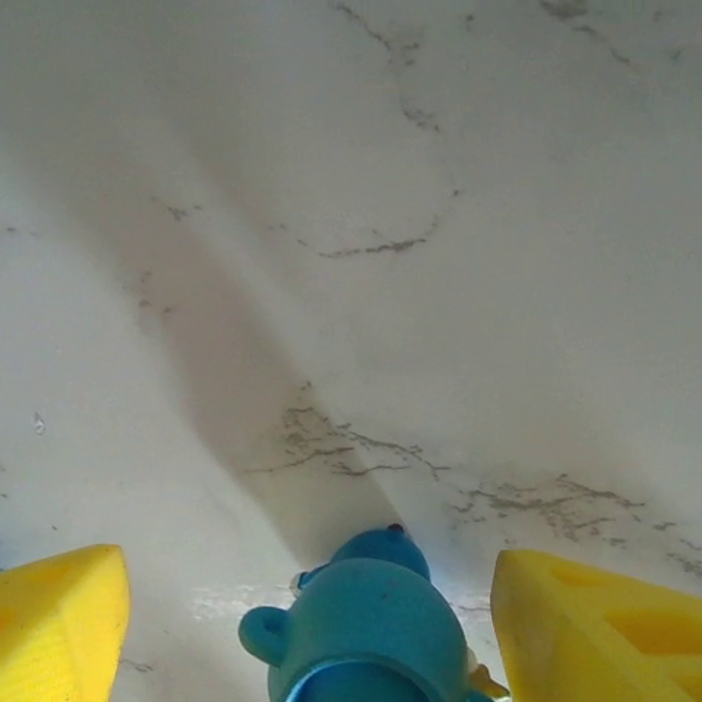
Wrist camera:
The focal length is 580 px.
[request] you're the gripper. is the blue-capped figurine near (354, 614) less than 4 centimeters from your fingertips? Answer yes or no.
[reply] yes
